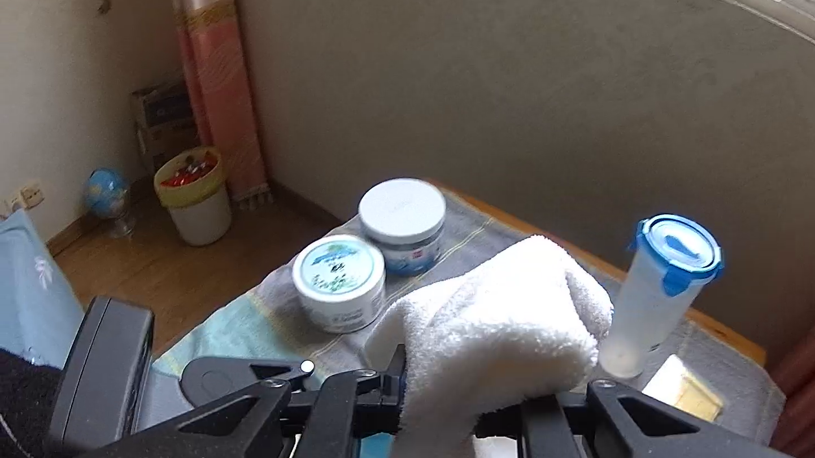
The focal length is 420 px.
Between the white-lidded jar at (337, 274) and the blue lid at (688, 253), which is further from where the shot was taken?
white-lidded jar
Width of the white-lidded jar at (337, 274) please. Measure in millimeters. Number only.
93
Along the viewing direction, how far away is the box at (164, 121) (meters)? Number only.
1.242
